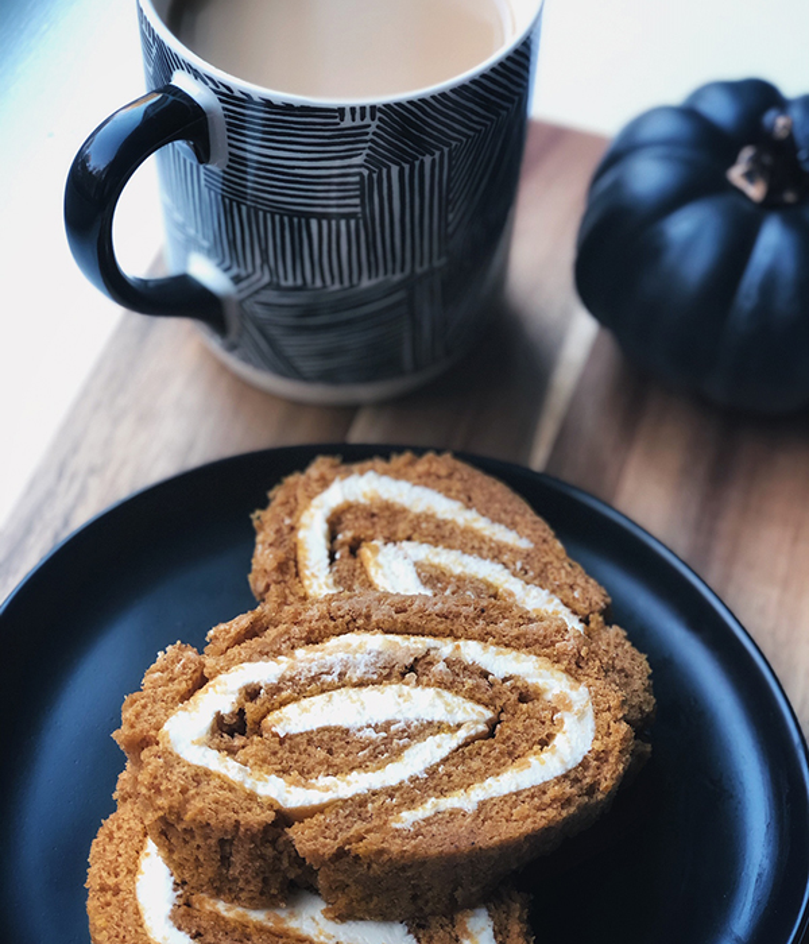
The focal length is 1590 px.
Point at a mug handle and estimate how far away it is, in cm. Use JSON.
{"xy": [105, 193], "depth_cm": 32.2}
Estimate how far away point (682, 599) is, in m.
0.360
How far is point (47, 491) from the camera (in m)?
0.390
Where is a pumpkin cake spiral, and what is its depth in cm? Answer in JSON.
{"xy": [372, 750], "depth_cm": 32.3}
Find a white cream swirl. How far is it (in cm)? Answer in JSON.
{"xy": [387, 705], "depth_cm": 32.7}
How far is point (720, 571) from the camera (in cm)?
39.0
